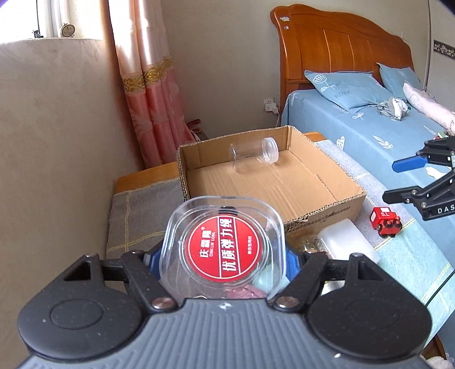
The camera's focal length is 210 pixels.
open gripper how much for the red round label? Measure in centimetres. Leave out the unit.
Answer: 4.2
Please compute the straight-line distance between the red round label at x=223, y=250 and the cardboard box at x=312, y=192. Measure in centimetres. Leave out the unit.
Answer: 28.6
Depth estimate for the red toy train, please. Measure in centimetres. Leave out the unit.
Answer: 26.9
